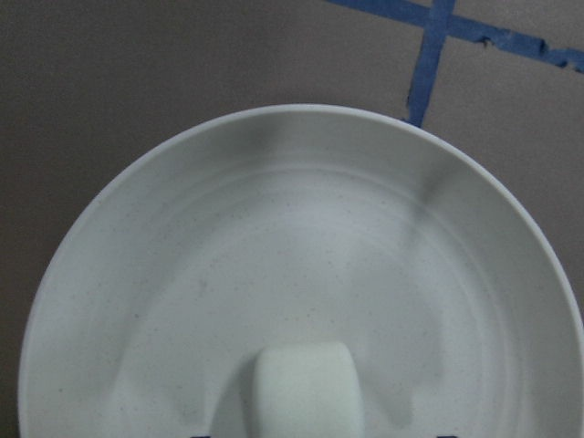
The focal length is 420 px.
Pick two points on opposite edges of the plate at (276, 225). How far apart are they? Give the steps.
Physical size ~ 19.3 cm
Opposite edges: (46, 271), (562, 271)
Size in the image = 562 - 46 = 516 px
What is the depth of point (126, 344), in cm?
17.5
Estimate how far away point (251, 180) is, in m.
0.177
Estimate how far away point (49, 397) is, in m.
0.158
